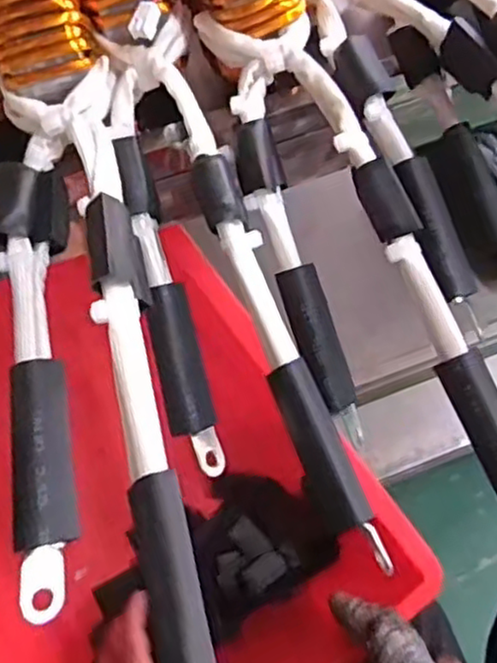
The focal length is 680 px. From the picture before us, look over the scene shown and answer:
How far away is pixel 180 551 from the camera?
0.664ft

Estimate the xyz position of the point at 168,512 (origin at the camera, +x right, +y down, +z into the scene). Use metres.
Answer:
(-0.022, 0.048, 0.206)

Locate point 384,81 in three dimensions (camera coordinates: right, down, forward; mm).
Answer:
(58, -106, 269)

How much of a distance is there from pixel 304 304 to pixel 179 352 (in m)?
0.054

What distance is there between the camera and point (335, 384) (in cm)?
27.4

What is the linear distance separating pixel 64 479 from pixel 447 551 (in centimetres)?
97.9

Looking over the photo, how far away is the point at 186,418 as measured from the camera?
276 mm

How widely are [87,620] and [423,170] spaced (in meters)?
0.514

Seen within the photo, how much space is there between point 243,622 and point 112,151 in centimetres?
48.0

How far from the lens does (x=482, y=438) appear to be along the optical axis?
9.79 inches

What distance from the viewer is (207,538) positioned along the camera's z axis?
2.122ft

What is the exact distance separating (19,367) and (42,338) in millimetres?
12

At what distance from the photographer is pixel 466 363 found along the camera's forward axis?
249mm

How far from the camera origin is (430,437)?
1.028 m

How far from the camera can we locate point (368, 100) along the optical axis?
272mm

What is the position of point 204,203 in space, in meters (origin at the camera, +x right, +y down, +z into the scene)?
(-0.017, -0.051, 0.257)

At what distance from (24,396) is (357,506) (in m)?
0.119

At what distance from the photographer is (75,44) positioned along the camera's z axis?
0.871ft
